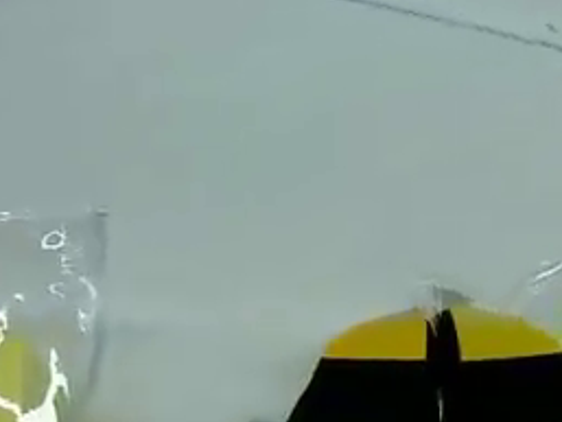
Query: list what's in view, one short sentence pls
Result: A pale grey surface, a thin dark line, clear shiny plastic with some yellow at the left, a bit of clear shiny material at the right edge, and black and yellow gripper fingers.
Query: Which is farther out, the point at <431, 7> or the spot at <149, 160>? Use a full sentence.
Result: Between the point at <431, 7> and the spot at <149, 160>, the object deeper in the scene is the point at <431, 7>.
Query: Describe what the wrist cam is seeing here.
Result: The view is mostly a plain pale grey surface with a thin dark line crossing the top right corner. Shiny clear plastic with some yellow behind it sits at the lower left, with another bit of clear shiny material at the right edge. A black and yellow shape, probably the gripper fingers, comes up from the bottom right.
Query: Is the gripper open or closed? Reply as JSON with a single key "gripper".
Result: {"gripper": "closed"}
